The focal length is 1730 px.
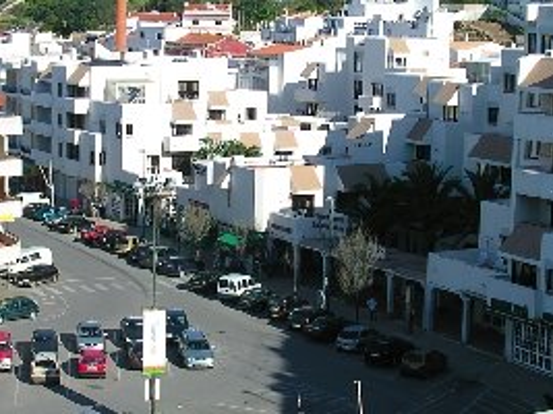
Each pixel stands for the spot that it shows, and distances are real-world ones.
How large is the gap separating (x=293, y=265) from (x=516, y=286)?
15.1 meters

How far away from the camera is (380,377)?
49.1 m

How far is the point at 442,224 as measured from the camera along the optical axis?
59.4 m

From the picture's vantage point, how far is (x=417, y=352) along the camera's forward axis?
49314mm

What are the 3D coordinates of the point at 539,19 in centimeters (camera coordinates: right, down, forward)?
(864, -616, 5731)

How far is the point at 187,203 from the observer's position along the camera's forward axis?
236 ft

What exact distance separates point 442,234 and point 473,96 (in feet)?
24.9

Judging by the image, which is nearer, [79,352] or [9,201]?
[79,352]

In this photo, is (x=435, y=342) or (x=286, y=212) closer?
(x=435, y=342)

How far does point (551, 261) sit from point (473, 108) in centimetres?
1577

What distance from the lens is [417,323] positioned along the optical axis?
5583 cm

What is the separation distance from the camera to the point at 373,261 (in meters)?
56.7

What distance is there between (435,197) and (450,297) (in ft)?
14.8

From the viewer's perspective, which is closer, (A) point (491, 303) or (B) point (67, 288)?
(A) point (491, 303)

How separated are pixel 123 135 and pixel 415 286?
25.9m

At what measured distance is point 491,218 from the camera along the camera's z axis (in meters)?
54.9

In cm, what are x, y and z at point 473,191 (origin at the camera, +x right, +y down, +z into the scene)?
(678, -54, 6000)

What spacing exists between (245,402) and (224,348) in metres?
7.07

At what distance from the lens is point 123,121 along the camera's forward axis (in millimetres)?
79250

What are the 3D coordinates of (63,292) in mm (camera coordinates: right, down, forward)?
(-7667, 3090, 62125)

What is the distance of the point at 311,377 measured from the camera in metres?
49.0
